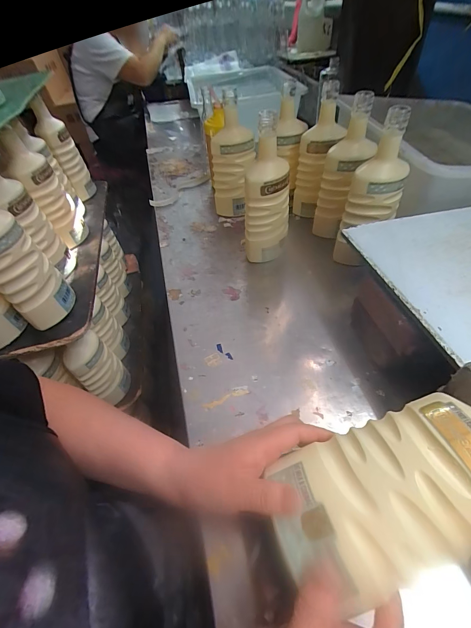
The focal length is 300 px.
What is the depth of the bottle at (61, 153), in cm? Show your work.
Opposite edges: (32, 100), (94, 195)
Physical size ≈ 25.8 cm
Size in pixels = √((94 - 32)² + (195 - 100)²) = 113 px
Depth = focal length × physical size / size in pixels = 300 × 25.8 / 113 = 68.5 cm
